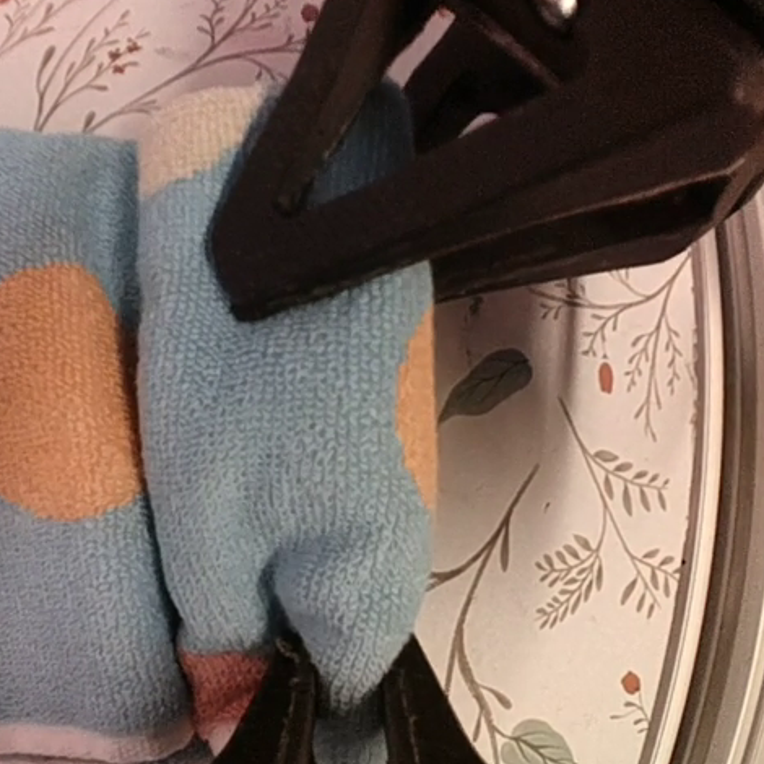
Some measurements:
Do we move right or left to line up with the towel @ 101,480? left
What is the depth gap between the gripper fingertips and the towel @ 101,480, along the approach direction only? In cm, please. 0.7 cm
